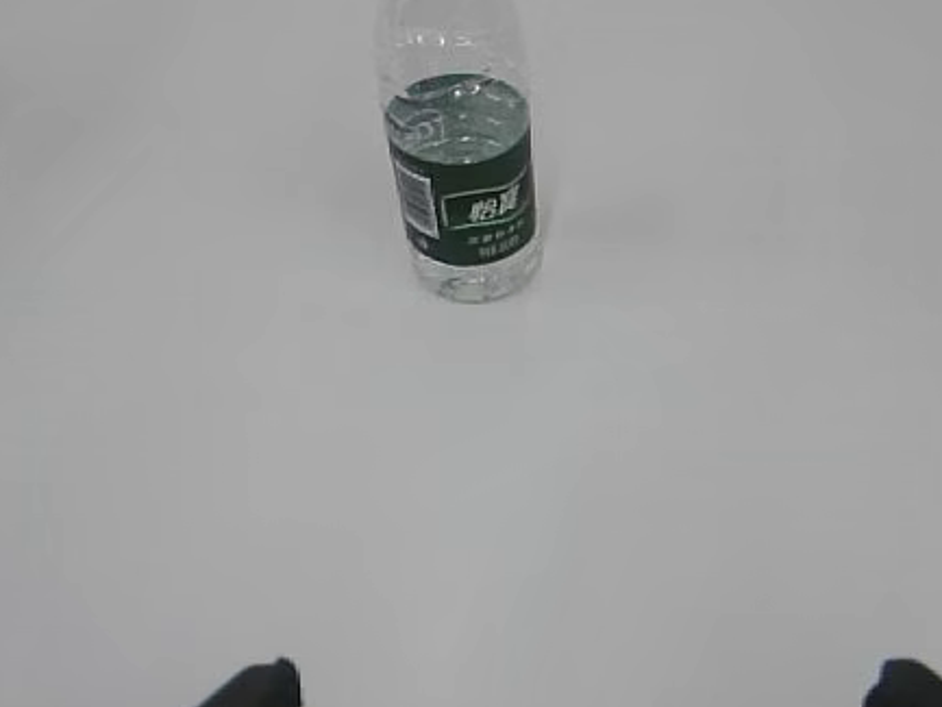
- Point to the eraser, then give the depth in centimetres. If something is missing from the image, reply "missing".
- missing
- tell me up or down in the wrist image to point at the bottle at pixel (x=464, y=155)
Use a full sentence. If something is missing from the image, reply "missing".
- Going by the hand-eye camera, the hand must shift toward the bottle at pixel (x=464, y=155) up.
